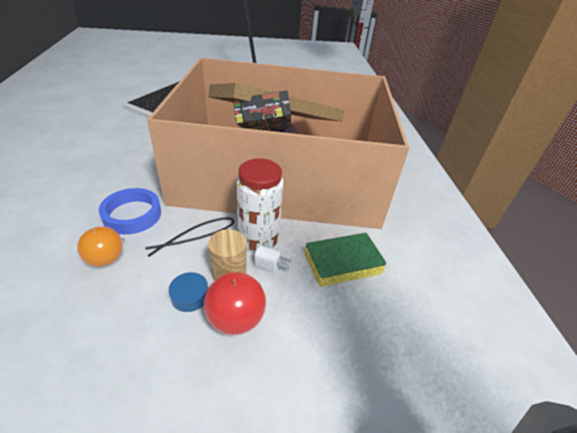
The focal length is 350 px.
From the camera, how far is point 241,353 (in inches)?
17.55

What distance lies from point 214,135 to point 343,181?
22.0 cm

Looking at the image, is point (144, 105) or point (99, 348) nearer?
point (99, 348)

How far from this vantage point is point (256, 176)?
491 millimetres

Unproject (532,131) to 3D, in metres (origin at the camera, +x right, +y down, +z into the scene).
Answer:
(1.136, -0.397, 1.633)

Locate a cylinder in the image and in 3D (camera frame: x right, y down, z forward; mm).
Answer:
(187, 291), at (-138, 104, 482)

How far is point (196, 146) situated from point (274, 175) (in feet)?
0.489

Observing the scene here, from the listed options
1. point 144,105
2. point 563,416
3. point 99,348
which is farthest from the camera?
point 144,105

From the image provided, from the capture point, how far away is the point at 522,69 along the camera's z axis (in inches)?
57.51

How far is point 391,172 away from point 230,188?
270mm

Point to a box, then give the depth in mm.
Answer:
(295,103), 621 mm

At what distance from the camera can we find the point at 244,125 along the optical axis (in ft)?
1.997

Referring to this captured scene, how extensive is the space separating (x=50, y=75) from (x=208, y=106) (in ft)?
1.930

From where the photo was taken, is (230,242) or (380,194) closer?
(230,242)

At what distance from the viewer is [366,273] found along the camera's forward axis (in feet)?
1.784

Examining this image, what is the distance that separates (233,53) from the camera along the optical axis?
131.2 cm

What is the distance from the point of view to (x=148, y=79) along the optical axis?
42.22 inches

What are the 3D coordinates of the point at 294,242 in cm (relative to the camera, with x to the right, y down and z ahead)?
(1.0, 4.4, 60.0)

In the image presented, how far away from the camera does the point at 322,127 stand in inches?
32.92
